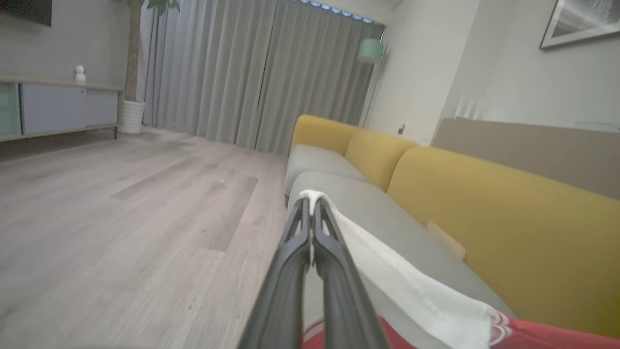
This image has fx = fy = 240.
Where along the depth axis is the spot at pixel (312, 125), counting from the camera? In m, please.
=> 2.714 metres.
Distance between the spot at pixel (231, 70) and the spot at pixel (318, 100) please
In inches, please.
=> 50.3 inches.
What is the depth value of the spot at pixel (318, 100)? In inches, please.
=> 137.0 inches.
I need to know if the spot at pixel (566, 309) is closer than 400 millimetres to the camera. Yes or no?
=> No.
